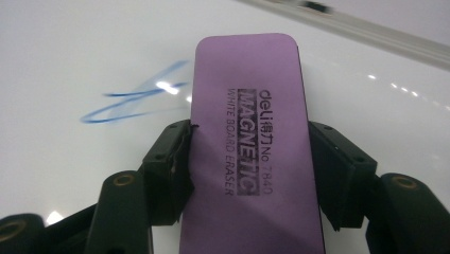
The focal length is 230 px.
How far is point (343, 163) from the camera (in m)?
0.068
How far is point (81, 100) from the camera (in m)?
0.140
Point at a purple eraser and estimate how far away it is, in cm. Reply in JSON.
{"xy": [251, 215], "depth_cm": 7.5}
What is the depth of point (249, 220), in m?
0.075
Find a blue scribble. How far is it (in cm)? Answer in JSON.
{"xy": [121, 109], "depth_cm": 13.6}
